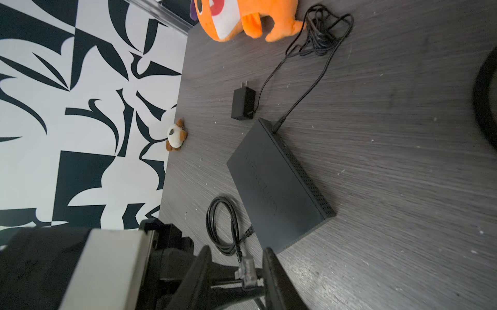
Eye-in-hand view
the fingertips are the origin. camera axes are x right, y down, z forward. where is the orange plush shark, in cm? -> (-1.9, -27.7, 20.8)
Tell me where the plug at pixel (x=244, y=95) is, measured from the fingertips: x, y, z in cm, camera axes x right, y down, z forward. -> (1.1, -15.0, 20.7)
